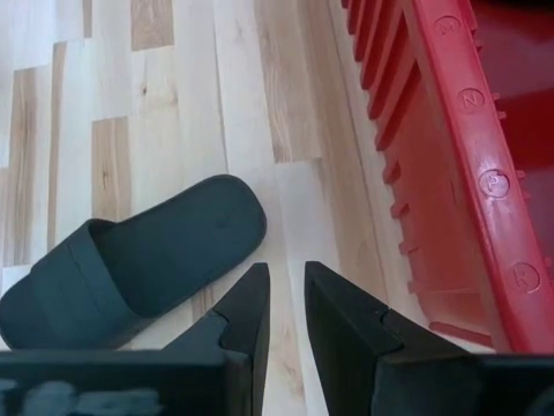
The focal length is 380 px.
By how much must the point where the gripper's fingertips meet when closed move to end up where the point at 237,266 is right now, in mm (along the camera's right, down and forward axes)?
(-38, 32, 217)

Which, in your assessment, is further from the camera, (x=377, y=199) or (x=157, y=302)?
(x=377, y=199)

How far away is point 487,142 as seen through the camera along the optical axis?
13.9 centimetres

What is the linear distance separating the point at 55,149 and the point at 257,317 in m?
0.37

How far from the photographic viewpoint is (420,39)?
154mm

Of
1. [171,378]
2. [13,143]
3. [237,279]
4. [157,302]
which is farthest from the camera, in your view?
[13,143]

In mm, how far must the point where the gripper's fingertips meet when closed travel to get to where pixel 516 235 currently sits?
80

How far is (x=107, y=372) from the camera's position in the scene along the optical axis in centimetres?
3.4

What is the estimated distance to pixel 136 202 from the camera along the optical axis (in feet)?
1.13

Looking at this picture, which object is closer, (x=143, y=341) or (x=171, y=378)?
(x=171, y=378)

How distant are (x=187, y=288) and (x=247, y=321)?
242 millimetres

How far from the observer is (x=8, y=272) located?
0.33 metres

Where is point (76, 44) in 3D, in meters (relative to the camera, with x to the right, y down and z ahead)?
(-0.216, -0.176, 0.390)

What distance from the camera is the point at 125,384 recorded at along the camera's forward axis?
0.115 ft

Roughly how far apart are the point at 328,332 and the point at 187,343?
34mm

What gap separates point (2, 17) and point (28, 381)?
1.706 feet

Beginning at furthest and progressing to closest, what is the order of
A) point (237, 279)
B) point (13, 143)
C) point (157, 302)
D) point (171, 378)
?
1. point (13, 143)
2. point (237, 279)
3. point (157, 302)
4. point (171, 378)

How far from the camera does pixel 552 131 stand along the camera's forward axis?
0.34 meters

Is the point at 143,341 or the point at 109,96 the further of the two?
the point at 109,96

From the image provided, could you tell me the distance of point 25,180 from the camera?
0.35m

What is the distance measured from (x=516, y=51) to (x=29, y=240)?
1.602 feet

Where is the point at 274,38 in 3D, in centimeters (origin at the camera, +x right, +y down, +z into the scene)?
(-0.4, -17.2, 38.4)

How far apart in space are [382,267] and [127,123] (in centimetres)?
27.6

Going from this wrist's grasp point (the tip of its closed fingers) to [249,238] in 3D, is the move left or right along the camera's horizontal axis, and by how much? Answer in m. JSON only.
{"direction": "left", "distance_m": 0.026}

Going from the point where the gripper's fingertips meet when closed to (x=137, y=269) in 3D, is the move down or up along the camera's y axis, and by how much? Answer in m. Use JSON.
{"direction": "down", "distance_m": 0.030}

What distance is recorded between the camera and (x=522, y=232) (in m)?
0.13

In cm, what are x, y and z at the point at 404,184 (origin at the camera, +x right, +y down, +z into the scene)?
(9.6, -1.8, 29.0)
